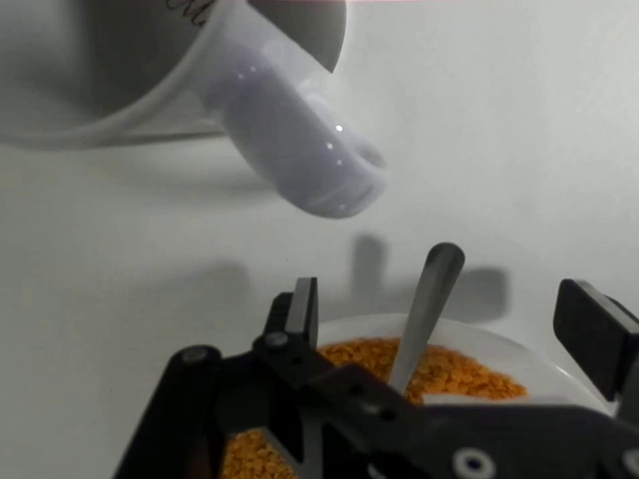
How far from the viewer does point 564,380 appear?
6.69 inches

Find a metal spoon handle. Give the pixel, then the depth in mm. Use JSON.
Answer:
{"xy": [425, 313], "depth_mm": 172}

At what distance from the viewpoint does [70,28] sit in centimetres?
14.4

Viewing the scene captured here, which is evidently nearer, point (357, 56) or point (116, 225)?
point (357, 56)

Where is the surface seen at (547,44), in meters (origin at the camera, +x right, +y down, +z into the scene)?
(0.078, -0.066, 0.151)

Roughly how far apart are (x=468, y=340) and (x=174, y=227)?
0.415 ft

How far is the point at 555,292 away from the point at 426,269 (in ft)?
0.163

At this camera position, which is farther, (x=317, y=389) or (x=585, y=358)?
(x=585, y=358)

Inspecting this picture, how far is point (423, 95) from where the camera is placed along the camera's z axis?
0.162 meters

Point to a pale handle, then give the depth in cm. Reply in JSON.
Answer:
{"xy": [299, 140], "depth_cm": 9.2}

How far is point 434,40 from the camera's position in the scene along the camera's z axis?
0.157m

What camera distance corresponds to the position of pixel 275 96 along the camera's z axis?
0.090 m

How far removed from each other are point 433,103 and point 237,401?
119mm

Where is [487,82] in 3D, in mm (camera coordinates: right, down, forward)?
(59, -55, 157)

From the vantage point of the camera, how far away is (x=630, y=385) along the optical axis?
0.089 meters

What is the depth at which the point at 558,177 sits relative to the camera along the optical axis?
6.28 inches

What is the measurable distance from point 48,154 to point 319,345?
0.137 metres

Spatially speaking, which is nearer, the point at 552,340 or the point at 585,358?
the point at 585,358

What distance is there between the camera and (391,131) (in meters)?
0.167
